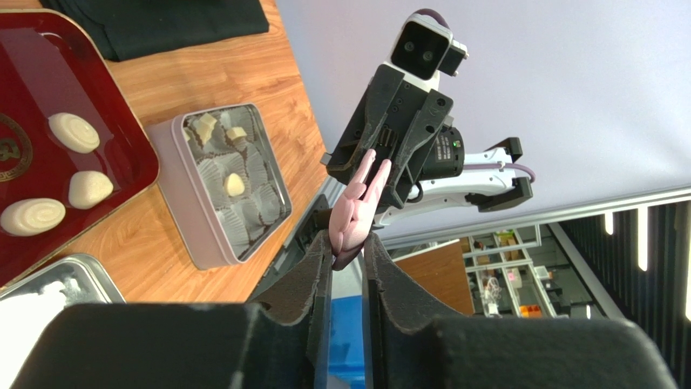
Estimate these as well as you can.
the spot at pixel column 83, row 201 vs the spot at pixel column 372, row 69, which is further away
the spot at pixel column 372, row 69

how far away is the spot at pixel column 320, row 207 from the camera in this shot
No need to be exact.
81 cm

Tell me the distance from the viewpoint to the spot at pixel column 101, row 295. No need to be exact.
30 cm

How far would I have to move to get from the spot at pixel column 101, row 295 to the spot at pixel column 530, row 81 in a straight line? No need to be exact.
90 cm

Tell me how far into the scene the spot at pixel column 450, row 135 sits, measured from the camera. No need to be exact.
37 cm

